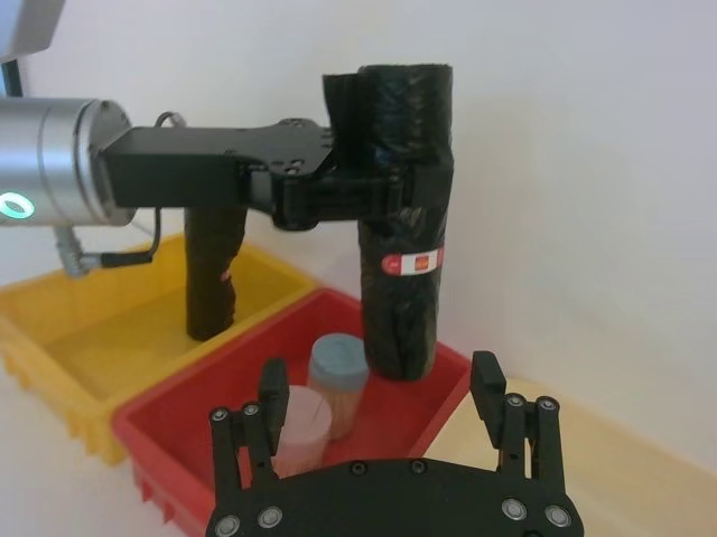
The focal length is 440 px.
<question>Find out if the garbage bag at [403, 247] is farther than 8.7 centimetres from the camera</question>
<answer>Yep.</answer>
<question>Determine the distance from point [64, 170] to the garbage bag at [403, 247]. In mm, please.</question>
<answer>153 millimetres.</answer>
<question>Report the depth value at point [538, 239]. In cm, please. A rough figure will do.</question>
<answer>36 centimetres.</answer>
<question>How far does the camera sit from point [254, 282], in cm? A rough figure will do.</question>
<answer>51 centimetres.</answer>
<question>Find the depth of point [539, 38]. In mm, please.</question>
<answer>313 millimetres.</answer>
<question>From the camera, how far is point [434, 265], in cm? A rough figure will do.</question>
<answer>23 centimetres.</answer>
